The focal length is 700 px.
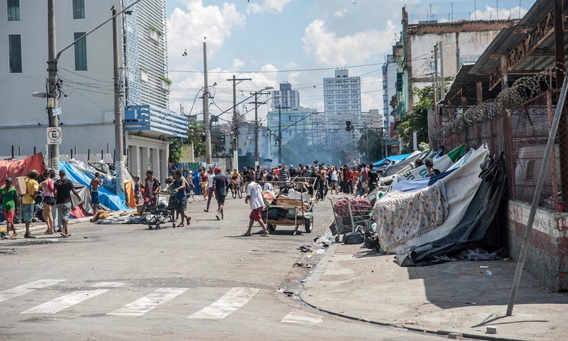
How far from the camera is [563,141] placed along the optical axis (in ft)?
31.7

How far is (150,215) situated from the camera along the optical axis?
935 inches

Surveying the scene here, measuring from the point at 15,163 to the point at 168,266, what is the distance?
14.3 m

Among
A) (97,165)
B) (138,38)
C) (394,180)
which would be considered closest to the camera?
(394,180)

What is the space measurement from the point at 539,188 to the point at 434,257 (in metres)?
5.37

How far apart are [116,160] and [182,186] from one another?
10636 millimetres

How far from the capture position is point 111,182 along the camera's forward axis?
31.3 metres

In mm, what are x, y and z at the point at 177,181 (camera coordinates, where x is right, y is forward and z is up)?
(-3233, 21156, -333)

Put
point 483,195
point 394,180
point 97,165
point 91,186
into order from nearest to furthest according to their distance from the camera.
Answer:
1. point 483,195
2. point 394,180
3. point 91,186
4. point 97,165

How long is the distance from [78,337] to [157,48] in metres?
43.9

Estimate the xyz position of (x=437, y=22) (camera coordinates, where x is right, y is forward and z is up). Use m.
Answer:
(13.22, 60.12, 12.73)

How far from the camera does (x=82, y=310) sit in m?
8.69

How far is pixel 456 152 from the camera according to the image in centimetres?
1806

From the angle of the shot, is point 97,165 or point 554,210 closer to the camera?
point 554,210

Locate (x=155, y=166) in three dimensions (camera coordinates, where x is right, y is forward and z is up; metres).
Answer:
(-9.03, 49.00, 0.27)

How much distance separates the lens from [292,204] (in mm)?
19969

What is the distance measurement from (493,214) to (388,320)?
527 centimetres

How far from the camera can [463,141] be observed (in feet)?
60.3

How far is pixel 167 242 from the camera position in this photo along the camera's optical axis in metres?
17.2

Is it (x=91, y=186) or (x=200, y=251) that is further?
(x=91, y=186)

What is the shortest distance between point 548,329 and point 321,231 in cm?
1372

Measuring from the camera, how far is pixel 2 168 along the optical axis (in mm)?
24781

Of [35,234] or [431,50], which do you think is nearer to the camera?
[35,234]
